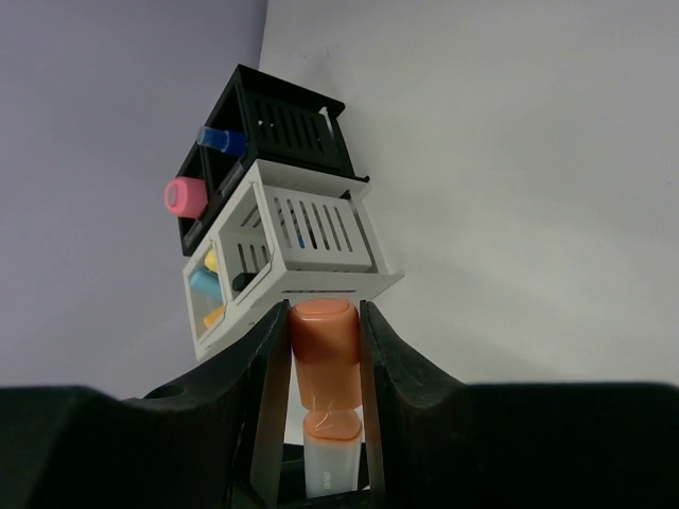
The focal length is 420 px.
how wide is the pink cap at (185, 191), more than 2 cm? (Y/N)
Y.

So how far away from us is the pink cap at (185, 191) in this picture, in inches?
About 17 in.

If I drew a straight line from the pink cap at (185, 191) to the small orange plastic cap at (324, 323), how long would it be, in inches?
About 13 in.

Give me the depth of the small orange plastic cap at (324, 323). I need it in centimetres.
About 13 cm.

